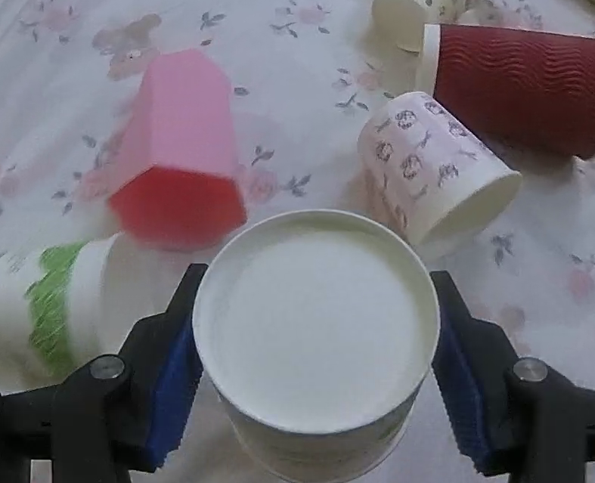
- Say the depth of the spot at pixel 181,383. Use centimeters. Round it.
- 9 cm
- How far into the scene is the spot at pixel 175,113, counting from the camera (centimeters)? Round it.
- 21 cm
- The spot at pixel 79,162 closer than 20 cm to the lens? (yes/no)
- no
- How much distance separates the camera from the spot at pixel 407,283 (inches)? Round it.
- 4 in
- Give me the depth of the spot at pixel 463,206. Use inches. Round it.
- 8 in
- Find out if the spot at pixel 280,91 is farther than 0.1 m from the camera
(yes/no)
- yes
